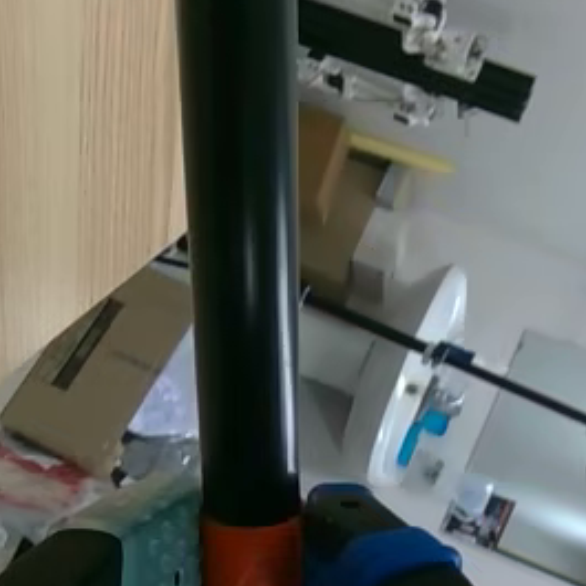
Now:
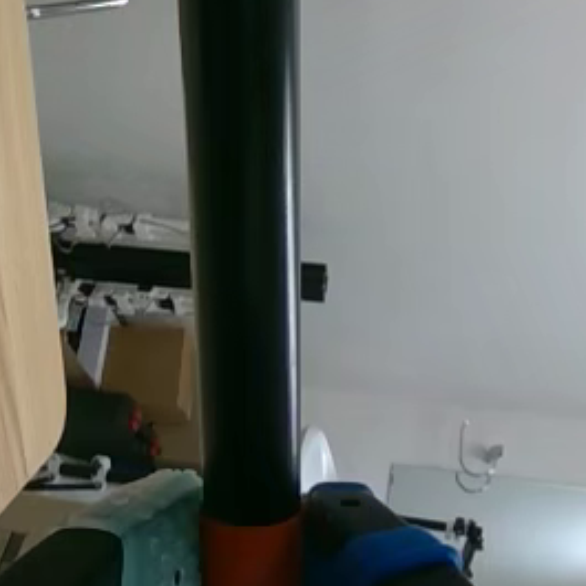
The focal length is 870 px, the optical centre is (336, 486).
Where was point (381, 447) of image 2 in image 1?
[522, 310]
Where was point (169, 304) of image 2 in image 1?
[338, 82]
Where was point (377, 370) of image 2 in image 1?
[538, 219]
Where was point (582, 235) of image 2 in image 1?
out of view
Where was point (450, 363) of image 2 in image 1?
out of view
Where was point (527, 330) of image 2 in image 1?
out of view
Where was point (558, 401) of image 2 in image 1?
out of view
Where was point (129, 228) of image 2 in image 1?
out of view
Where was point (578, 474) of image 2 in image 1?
out of view
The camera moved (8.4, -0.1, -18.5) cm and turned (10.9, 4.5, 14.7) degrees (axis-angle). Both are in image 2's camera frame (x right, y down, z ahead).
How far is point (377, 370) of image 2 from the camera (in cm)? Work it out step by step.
Match in image 1: (538, 219)
Lens distortion: small
Corrected for the turn = (538, 219) rotated by (-10.9, -4.5, -14.7) degrees = (411, 361)
Shift in x = 411 − 377 = 34 px
Pixels from centre = 411 − 336 = 75 px
Depth = (focal length × move right − pixels from centre × move ahead) ÷ shift = (870 × 8.4 − 75 × (-18.5)) ÷ 34 = (7308 − (-1387.5)) ÷ 34 = 8695.5 ÷ 34 = 255.8 cm
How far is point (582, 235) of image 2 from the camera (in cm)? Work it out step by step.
Match in image 1: out of view, so can't triangulate
Depth by eye ≈ 180.6 cm
